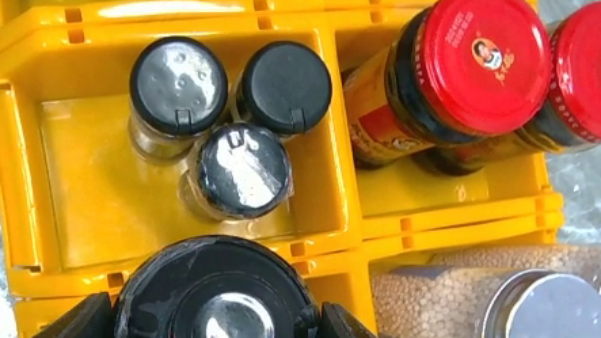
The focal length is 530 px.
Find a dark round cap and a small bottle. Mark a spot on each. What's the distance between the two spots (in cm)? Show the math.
Dark round cap: at (285, 90), depth ≈ 23.0 cm
Small bottle: at (179, 86), depth ≈ 22.0 cm
Difference in the image plane ≈ 4.5 cm
Depth difference = 23.0 − 22.0 = 1.0 cm
Straight-line distance = √(difference in the image plane² + depth difference²) = √(4.5² + 1.0²) = 4.6 cm
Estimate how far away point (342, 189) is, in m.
0.268
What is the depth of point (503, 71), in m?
0.228
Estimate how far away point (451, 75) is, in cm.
22.2
